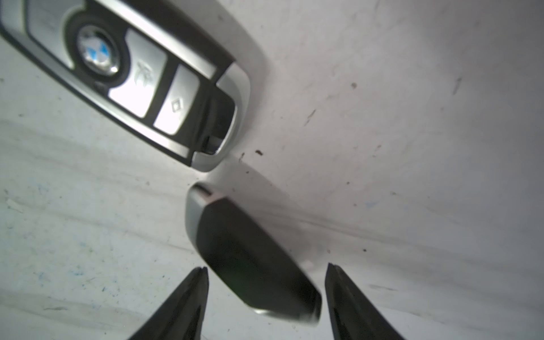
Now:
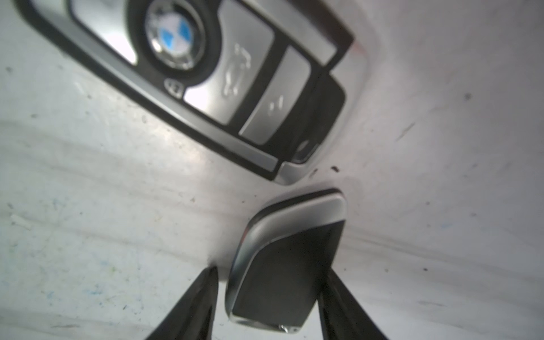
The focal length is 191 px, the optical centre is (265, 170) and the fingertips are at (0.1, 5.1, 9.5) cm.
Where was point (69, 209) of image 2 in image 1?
[51, 193]
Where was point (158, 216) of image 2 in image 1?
[121, 199]
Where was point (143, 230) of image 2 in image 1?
[111, 212]
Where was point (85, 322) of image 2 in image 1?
[72, 304]
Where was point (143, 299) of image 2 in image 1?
[118, 281]
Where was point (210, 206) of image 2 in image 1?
[163, 189]
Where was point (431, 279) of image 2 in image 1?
[373, 261]
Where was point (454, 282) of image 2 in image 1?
[395, 263]
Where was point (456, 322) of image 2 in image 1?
[412, 309]
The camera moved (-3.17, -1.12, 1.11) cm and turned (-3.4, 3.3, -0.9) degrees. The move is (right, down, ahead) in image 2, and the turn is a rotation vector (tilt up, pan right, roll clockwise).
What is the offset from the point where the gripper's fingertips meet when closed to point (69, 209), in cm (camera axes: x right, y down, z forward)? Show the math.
Same point in image 1: (51, 193)
Lens distortion: small
Without the rotation = (51, 193) rotated by (3.4, -3.3, 0.9) degrees = (25, 179)
Parallax in x = 25 - 69 = -44 px
Pixels from centre = 25 - 265 = -240 px
Depth = (focal length · move right - pixels from centre · move ahead) / parallax = (191 · (-3.17) - (-240) · 1.11) / (-44) = (-605.47 - (-266.4)) / (-44) = -339.07 / (-44) = 7.7 cm
Right of the camera = (x - centre x) · depth / focal length = (69 - 265) · 7.7 / 191 = -7.9 cm
Down from the camera = (y - centre y) · depth / focal length = (209 - 170) · 7.7 / 191 = 1.6 cm
Offset = (right, down, depth) - fingertips = (-7.9, 1.6, 7.7) - (0.1, 5.1, 9.5) = (-8.0, -3.5, -1.8) cm
Between the fingers? no
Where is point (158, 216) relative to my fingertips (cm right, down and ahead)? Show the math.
Same point in image 1: (121, 199)
Lens distortion: small
Without the rotation = (121, 199) rotated by (3.4, -3.3, 0.9) degrees = (104, 186)
Parallax in x = 104 - 158 = -54 px
Pixels from centre = 104 - 265 = -161 px
Depth = (focal length · move right - pixels from centre · move ahead) / parallax = (191 · (-3.17) - (-161) · 1.11) / (-54) = (-605.47 - (-178.71)) / (-54) = -426.76 / (-54) = 7.9 cm
Right of the camera = (x - centre x) · depth / focal length = (158 - 265) · 7.9 / 191 = -4.4 cm
Down from the camera = (y - centre y) · depth / focal length = (216 - 170) · 7.9 / 191 = 1.9 cm
Offset = (right, down, depth) - fingertips = (-4.4, 1.9, 7.9) - (0.1, 5.1, 9.5) = (-4.5, -3.2, -1.6) cm
Between the fingers? no
